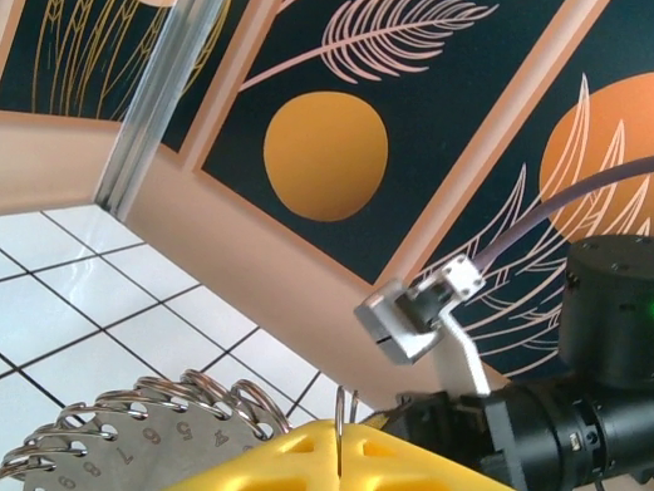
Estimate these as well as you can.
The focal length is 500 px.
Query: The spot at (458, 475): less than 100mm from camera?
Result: Yes.
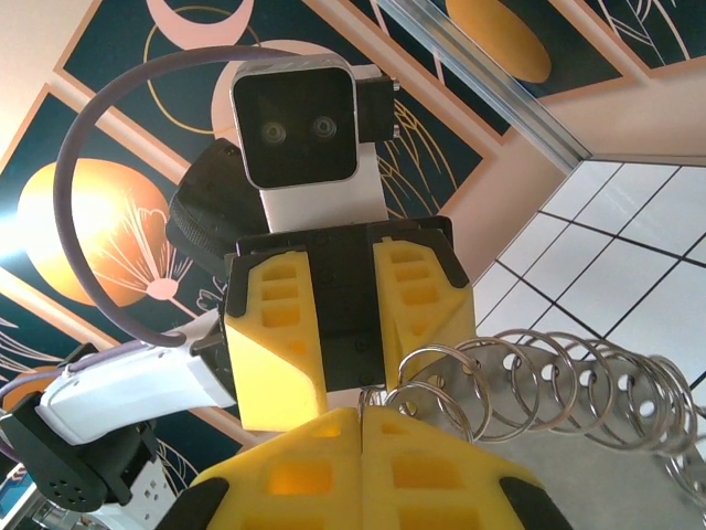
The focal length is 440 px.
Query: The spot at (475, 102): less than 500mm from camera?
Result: No.
